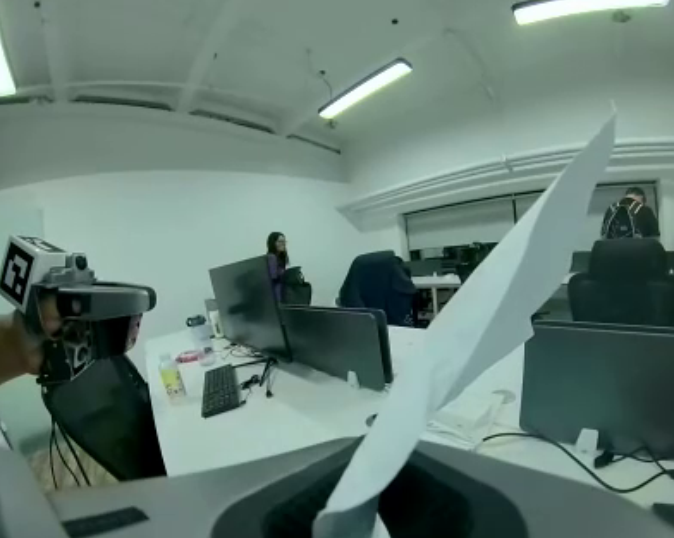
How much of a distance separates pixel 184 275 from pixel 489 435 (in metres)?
3.22

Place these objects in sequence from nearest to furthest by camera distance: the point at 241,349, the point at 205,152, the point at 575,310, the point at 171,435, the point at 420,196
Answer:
the point at 171,435
the point at 575,310
the point at 241,349
the point at 205,152
the point at 420,196

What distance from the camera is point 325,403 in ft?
2.39

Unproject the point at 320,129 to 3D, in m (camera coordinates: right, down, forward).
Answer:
(-0.328, -2.448, 4.414)

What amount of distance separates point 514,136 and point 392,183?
192.8cm

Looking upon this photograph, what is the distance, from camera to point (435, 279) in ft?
11.12

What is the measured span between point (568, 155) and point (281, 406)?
3258mm

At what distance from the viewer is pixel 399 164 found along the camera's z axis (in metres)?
3.93

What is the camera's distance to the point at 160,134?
2864mm

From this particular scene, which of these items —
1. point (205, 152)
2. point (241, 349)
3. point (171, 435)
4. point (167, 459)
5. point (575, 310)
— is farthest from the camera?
point (205, 152)

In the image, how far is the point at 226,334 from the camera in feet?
4.21

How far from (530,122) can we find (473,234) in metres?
1.72

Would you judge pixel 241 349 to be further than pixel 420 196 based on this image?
No

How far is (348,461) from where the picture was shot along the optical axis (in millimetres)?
77

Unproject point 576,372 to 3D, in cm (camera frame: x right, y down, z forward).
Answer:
(41.8, 17.1, 31.7)

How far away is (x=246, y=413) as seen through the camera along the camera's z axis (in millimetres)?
724

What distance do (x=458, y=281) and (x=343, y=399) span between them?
8.875 ft

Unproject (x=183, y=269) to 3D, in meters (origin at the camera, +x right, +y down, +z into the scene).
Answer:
(-1.778, -0.034, 2.863)

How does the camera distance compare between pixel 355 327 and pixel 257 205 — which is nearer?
pixel 355 327

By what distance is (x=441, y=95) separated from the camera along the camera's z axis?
3205mm

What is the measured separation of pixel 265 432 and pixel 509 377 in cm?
74.3

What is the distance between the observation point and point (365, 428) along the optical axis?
565mm

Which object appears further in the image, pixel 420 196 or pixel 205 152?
pixel 420 196
